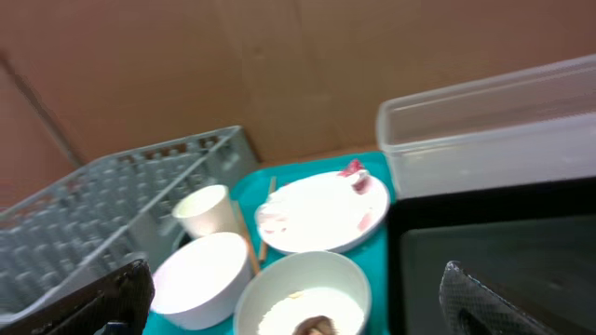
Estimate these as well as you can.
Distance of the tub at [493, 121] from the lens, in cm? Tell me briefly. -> Relative to the camera, the tub at [493, 121] sits at a depth of 45.2 cm.
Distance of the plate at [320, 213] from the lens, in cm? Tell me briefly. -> Relative to the camera, the plate at [320, 213] sits at a depth of 44.6 cm.
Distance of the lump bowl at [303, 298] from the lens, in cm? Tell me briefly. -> Relative to the camera, the lump bowl at [303, 298] sits at a depth of 31.1 cm.
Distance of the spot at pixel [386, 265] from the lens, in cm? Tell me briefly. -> Relative to the camera, the spot at pixel [386, 265] sits at a depth of 28.6 cm.
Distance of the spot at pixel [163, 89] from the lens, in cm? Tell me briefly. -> Relative to the camera, the spot at pixel [163, 89] sits at a depth of 69.9 cm.
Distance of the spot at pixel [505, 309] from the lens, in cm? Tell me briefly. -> Relative to the camera, the spot at pixel [505, 309] sits at a depth of 6.7 cm.
